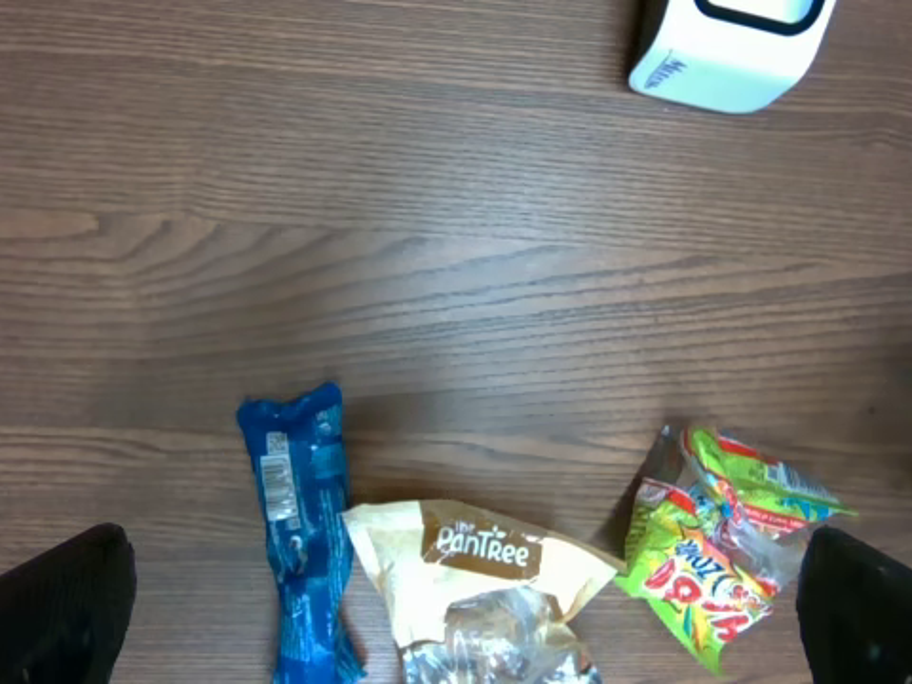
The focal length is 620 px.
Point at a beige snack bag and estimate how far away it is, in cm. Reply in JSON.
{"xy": [487, 580], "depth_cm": 34.5}
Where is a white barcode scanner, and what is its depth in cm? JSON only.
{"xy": [726, 48], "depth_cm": 32.7}
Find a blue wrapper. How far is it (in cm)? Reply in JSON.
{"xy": [293, 430], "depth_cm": 34.8}
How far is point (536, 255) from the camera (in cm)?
38.3
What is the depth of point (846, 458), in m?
0.420
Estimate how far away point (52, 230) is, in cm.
34.7
